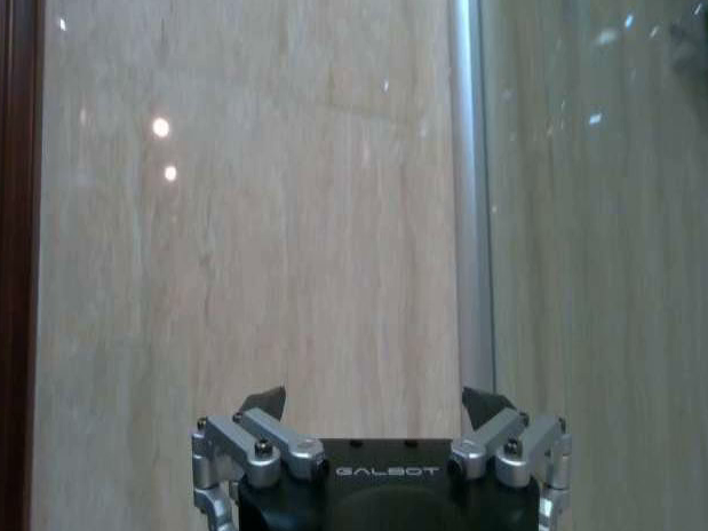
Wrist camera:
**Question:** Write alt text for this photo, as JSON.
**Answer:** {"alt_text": "An open robot gripper in front of a glossy beige surface with a vertical metal strip and dark reddish-brown trim"}

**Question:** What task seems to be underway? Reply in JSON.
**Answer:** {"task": "unclear; the open gripper faces a shiny panelled surface and holds nothing"}

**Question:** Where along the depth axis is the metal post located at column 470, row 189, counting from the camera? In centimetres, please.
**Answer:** 55.1 centimeters

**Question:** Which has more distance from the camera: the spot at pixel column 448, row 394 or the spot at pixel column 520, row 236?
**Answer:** the spot at pixel column 520, row 236

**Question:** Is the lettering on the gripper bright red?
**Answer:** No, the lettering on the gripper is light grey or white.

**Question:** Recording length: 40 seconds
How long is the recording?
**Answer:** The recording is 40 seconds long.

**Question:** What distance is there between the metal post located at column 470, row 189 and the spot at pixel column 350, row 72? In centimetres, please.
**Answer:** 21.6 centimeters

